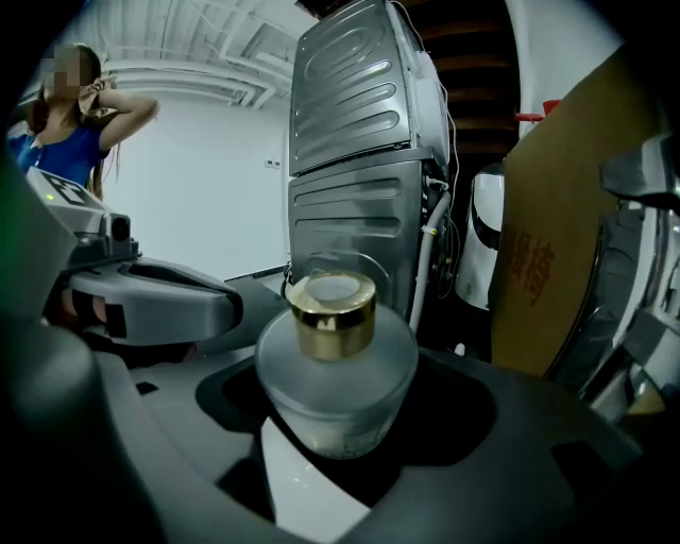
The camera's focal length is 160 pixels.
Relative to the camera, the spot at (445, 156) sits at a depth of 13.9 inches.
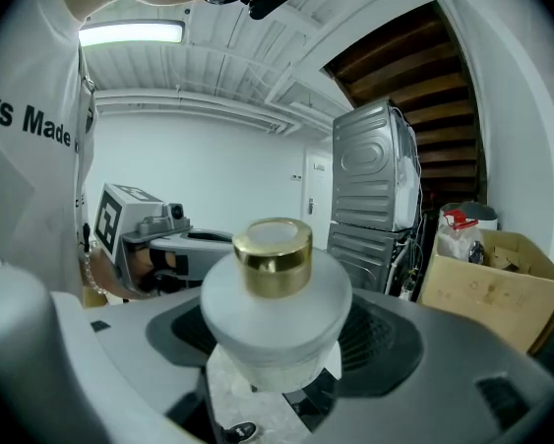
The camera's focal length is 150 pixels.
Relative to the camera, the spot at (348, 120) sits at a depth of 35.1 inches.
